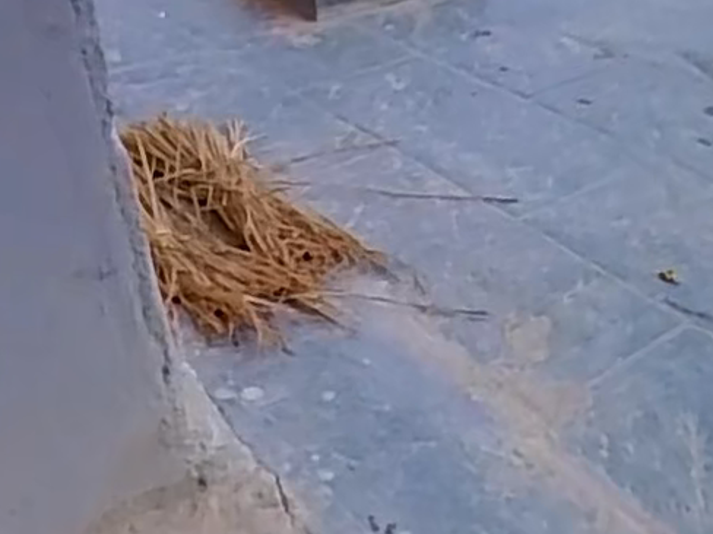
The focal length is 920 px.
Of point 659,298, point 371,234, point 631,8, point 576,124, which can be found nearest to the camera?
point 659,298

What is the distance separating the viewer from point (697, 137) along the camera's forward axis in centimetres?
145.1

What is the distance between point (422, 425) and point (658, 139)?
78.6cm

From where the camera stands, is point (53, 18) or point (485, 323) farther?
point (485, 323)

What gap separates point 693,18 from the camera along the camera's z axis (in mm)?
1828

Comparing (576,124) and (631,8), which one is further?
(631,8)

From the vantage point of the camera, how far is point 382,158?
1432 mm

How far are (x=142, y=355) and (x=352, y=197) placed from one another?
651 mm

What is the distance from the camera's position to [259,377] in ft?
3.113

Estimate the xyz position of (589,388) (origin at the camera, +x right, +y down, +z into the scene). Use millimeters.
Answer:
(252, 132, 990)

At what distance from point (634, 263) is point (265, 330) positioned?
489mm

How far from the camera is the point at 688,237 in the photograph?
1.208m

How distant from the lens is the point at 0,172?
619 millimetres

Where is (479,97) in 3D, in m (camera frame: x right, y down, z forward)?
(0.216, -0.297, 1.597)

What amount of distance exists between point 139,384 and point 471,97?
102.0 centimetres

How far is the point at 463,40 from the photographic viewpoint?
6.003ft

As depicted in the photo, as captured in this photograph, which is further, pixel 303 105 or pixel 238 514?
pixel 303 105

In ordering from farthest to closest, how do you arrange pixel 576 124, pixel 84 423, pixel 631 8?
pixel 631 8
pixel 576 124
pixel 84 423

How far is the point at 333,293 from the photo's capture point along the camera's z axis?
1.074m

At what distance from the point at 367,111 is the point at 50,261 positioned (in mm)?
955

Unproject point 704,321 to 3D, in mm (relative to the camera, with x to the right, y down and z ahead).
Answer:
(410, 65, 1069)

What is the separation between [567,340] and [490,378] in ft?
0.389

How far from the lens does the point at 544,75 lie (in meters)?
1.645
